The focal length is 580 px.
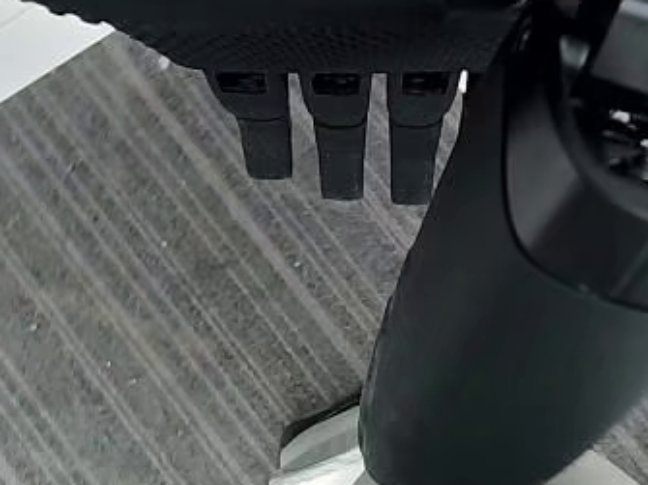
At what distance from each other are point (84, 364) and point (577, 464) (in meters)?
0.512

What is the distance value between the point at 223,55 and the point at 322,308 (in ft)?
1.606

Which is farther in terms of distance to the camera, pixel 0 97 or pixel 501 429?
pixel 0 97

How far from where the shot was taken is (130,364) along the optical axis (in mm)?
560

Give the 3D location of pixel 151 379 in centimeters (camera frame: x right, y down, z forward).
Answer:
(-15.1, 12.0, 55.9)

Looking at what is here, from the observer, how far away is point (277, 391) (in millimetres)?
557

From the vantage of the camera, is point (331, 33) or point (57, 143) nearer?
point (331, 33)

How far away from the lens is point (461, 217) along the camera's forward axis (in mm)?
75

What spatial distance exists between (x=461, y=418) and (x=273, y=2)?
67 mm

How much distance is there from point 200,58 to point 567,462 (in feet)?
0.276

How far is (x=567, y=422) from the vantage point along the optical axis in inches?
3.25

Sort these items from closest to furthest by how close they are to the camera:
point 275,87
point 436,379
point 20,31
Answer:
point 436,379
point 275,87
point 20,31

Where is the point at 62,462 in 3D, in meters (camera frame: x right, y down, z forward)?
(-0.220, 0.186, 0.553)

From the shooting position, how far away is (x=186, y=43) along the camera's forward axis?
3.06 inches

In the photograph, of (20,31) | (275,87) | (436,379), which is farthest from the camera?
(20,31)

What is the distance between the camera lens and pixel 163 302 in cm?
56.5

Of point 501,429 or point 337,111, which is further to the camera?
point 337,111

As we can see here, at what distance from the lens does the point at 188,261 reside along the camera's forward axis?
1.866 feet

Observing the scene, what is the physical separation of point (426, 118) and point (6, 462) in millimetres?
553

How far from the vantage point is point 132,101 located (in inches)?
23.04

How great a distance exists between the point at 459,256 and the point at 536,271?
0.48 inches

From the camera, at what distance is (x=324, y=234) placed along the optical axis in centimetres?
57.1

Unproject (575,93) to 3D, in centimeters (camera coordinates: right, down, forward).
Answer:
(2.7, -1.6, 6.0)
